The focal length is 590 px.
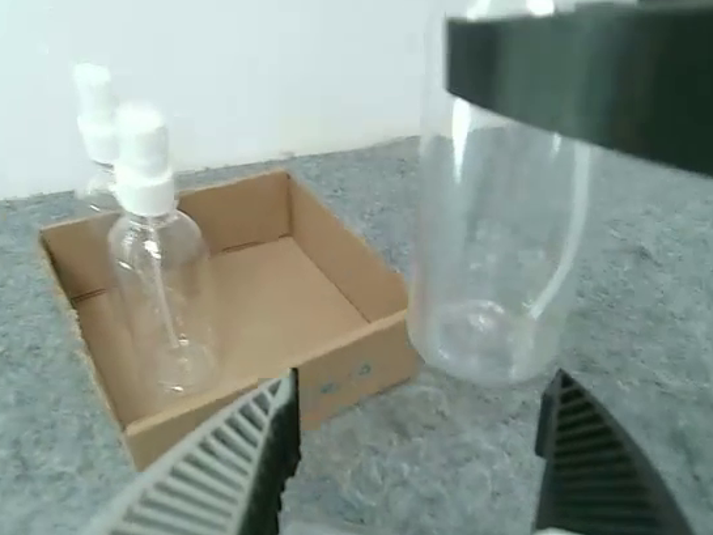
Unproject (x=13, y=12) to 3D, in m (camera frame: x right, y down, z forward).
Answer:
(-0.217, -0.161, 0.381)

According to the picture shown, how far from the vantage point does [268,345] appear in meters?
0.344

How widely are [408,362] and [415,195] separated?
20.3 centimetres

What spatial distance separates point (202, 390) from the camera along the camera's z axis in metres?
0.316

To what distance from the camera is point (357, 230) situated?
17.44 inches

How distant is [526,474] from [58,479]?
223 millimetres

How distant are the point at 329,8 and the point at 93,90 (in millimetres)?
257

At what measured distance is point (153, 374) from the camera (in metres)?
0.312

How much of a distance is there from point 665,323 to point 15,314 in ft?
1.332

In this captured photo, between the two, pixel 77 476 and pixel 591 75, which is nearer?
pixel 591 75

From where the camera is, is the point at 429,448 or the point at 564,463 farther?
the point at 429,448

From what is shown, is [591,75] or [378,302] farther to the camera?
[378,302]

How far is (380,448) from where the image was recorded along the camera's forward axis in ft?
0.971

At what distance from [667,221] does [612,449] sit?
1.469 ft

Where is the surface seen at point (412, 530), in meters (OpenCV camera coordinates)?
(0.025, 0.119, 0.264)

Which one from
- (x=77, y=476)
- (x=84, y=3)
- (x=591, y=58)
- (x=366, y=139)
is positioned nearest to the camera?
(x=591, y=58)

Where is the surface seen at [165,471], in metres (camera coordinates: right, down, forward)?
(-0.030, 0.032, 0.092)

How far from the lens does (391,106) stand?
1.784 ft

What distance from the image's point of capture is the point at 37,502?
26.2 centimetres

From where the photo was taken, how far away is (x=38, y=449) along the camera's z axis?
0.283 metres

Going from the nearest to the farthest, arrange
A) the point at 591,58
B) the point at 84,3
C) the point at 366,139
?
the point at 591,58 < the point at 84,3 < the point at 366,139

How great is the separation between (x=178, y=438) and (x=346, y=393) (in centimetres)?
8.7

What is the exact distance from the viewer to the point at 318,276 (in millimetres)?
394
